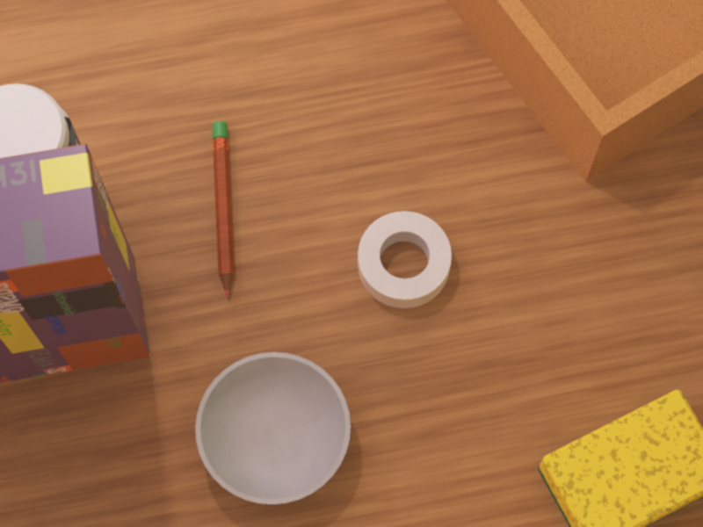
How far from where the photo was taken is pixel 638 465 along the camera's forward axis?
2.998 feet

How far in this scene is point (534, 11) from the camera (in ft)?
3.424

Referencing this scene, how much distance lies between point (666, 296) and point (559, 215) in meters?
0.086

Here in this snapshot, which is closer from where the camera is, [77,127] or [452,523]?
[452,523]

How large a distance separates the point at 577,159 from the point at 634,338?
0.402 ft

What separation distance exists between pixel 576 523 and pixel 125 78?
41.9 centimetres

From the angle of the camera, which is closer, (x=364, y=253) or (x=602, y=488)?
(x=602, y=488)

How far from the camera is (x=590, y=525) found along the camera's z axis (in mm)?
902

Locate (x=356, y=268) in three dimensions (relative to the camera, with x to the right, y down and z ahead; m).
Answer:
(0.003, 0.003, 0.987)

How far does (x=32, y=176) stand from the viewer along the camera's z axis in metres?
0.796

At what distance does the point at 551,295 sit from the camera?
98.1cm

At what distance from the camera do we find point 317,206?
1.001 metres

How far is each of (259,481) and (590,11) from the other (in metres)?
0.391

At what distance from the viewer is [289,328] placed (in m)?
0.974

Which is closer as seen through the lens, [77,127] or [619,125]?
[619,125]

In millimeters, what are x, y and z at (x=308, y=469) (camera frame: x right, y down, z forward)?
(-26, 126, 937)

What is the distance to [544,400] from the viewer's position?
0.959 m
